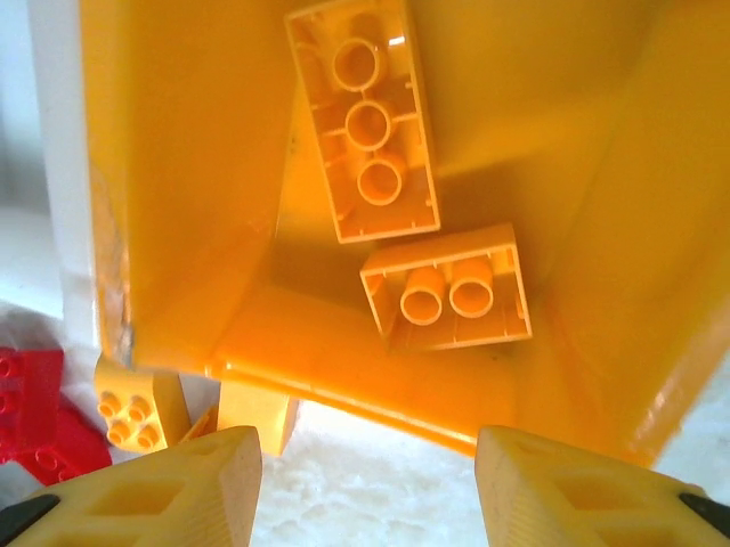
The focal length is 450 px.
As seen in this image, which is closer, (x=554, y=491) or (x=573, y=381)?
(x=554, y=491)

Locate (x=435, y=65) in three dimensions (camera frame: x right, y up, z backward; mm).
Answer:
(21, 64, -134)

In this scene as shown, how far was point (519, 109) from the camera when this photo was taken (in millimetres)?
134

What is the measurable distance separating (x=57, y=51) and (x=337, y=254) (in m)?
0.10

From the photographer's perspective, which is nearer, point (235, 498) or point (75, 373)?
point (235, 498)

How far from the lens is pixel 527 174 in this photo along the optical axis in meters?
0.14

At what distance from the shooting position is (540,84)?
0.13 metres

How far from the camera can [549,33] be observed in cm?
12.5

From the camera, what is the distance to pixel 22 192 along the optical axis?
190mm

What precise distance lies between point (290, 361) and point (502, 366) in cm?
7.7

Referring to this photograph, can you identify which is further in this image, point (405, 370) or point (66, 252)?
point (405, 370)

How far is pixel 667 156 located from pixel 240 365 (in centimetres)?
12.8

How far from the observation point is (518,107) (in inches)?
5.28

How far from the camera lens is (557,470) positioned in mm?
71

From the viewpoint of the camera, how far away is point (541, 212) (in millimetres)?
145

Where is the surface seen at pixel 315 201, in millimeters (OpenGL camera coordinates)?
(-18, 28, -161)

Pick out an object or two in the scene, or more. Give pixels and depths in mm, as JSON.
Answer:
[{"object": "orange bin", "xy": [171, 171], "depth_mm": 101}]
